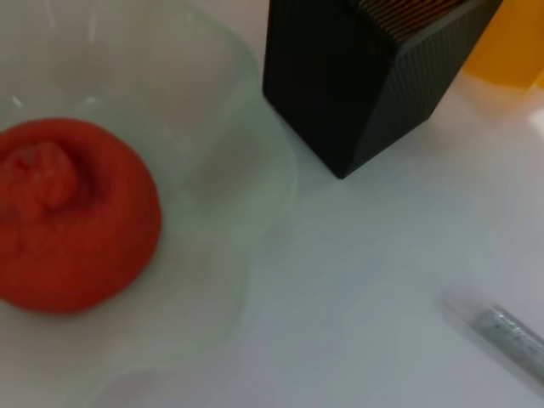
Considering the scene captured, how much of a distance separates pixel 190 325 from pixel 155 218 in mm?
55

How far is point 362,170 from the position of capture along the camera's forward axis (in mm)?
297

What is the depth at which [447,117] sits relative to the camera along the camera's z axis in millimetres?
316

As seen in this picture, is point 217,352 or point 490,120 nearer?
point 217,352

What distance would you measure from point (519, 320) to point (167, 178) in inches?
7.82

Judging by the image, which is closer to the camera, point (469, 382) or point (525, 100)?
point (469, 382)

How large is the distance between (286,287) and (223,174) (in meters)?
0.069

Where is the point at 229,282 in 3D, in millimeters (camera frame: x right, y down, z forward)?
(-19, 39, 262)

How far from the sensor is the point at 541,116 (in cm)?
32.2

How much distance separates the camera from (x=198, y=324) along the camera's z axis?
0.252 metres

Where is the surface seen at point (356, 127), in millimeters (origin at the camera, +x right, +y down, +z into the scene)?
(42, -37, 243)

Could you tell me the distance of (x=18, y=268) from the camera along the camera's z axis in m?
0.205

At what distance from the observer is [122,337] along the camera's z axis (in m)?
0.246

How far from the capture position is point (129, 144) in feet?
0.939

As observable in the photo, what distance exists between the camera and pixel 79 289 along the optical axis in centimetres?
21.8

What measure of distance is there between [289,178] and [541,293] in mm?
146

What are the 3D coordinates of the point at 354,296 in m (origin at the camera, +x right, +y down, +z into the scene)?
(0.045, 0.046, 0.266)

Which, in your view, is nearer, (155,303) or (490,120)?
(155,303)

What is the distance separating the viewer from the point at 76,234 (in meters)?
0.211

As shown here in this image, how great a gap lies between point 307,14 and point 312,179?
0.096 m

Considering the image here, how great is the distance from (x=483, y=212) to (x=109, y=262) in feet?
0.663
